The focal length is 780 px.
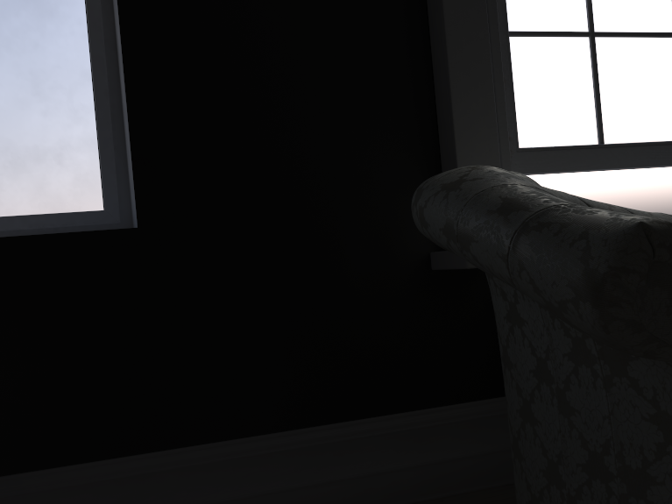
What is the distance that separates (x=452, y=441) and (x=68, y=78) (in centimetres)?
197

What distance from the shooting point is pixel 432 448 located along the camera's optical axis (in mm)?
2885

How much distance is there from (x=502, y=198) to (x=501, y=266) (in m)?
0.16

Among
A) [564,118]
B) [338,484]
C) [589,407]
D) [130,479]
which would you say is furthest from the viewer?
[564,118]

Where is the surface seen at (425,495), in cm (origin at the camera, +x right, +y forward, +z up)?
(33, 285, -90)

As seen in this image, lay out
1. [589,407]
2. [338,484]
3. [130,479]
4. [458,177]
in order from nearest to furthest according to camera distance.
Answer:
[589,407], [458,177], [130,479], [338,484]

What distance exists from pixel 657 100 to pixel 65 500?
108 inches

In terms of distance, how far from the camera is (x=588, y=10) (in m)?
3.13

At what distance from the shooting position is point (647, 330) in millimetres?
1239

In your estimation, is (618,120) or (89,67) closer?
(89,67)

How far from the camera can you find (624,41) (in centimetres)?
319

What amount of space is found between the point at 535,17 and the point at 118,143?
169 centimetres

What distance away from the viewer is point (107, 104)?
9.51 ft

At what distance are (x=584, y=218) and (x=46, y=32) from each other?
2.26m

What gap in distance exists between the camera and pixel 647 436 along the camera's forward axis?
56.6 inches

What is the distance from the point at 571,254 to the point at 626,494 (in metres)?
0.54

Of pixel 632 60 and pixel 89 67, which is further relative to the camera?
pixel 632 60

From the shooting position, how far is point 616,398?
151 centimetres

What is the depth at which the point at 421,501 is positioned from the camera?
112 inches

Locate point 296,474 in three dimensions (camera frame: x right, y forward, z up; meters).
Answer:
(-0.14, 2.73, -0.78)

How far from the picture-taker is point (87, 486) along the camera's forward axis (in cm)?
253

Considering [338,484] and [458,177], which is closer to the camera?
[458,177]

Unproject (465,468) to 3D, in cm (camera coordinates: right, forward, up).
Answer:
(49, 290, -81)
